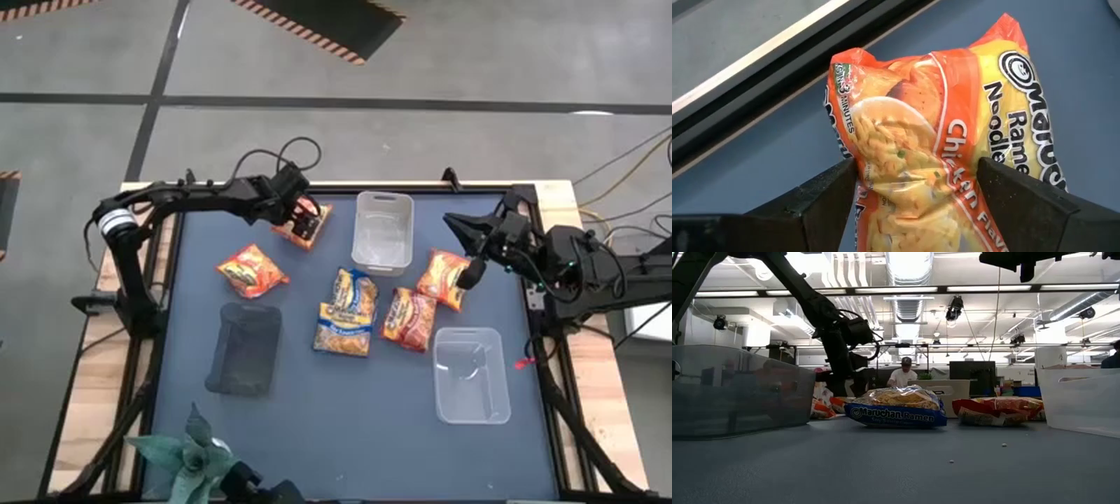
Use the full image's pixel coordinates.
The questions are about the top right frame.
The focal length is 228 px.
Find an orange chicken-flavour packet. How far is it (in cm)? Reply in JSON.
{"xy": [931, 146], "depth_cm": 9.9}
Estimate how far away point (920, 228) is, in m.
0.091
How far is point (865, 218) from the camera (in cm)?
10.1
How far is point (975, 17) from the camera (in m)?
0.148
